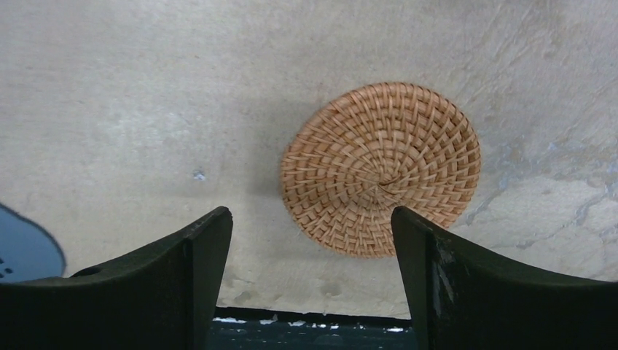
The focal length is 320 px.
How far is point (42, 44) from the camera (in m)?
0.131
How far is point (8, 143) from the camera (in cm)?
15.1
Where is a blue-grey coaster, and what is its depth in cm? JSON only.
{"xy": [30, 251], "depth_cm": 18.0}
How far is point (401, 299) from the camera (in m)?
0.208
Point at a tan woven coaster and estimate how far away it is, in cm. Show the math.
Location: (382, 153)
Edge pixels: (292, 216), (468, 121)
Size in the image = √((468 − 292)² + (216 − 121)²) = 200 px
True size ≈ 10.0 cm
Depth = focal length × true size ÷ size in the image = 320 × 10.0 ÷ 200 = 16.0 cm
